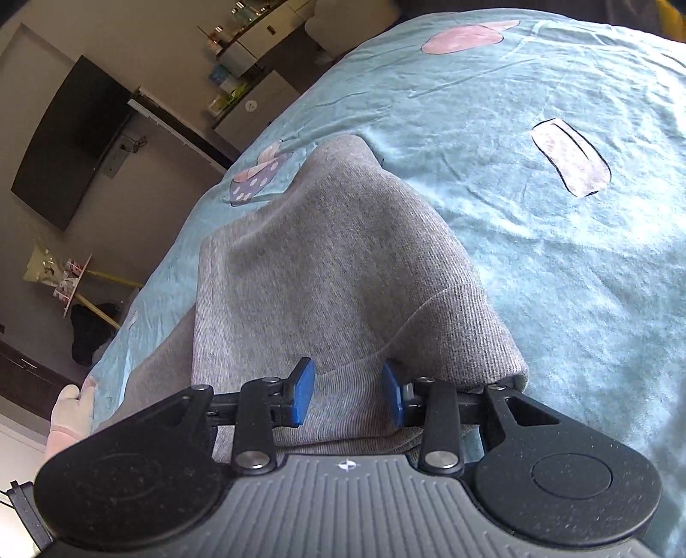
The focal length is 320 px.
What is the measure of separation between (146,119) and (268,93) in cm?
80.7

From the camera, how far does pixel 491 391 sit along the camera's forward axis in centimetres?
8.4

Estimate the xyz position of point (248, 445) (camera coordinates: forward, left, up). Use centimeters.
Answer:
(6.1, 2.1, -3.4)

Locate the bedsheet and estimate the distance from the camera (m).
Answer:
(558, 215), 0.145 m

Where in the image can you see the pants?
(335, 266)

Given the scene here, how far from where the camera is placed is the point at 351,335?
153 mm

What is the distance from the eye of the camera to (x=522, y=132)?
18.5 centimetres

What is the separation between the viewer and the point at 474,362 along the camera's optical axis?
0.098 m

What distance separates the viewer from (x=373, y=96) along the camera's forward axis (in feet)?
1.157

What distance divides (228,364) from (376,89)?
1.204 feet

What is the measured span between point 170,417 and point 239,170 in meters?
0.540

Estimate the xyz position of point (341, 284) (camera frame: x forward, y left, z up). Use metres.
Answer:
(0.165, 0.003, 0.002)

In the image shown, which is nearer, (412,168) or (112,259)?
(412,168)

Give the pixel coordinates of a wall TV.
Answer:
[69,142]

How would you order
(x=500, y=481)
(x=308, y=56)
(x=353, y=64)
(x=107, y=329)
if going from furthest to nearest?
(x=107, y=329), (x=308, y=56), (x=353, y=64), (x=500, y=481)

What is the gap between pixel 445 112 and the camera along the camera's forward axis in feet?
0.823

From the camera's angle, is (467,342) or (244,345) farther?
(244,345)

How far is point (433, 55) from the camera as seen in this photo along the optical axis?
1.041 ft

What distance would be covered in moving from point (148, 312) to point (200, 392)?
0.551 metres

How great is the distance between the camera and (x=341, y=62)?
0.521 m
